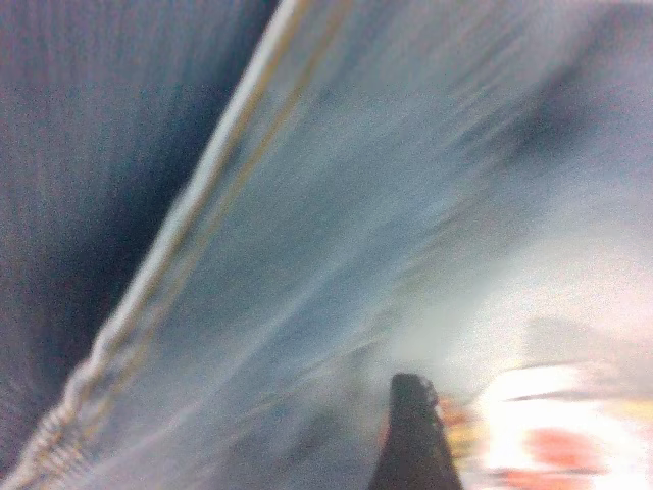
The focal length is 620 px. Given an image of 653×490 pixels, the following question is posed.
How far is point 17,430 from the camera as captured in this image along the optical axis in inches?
13.48
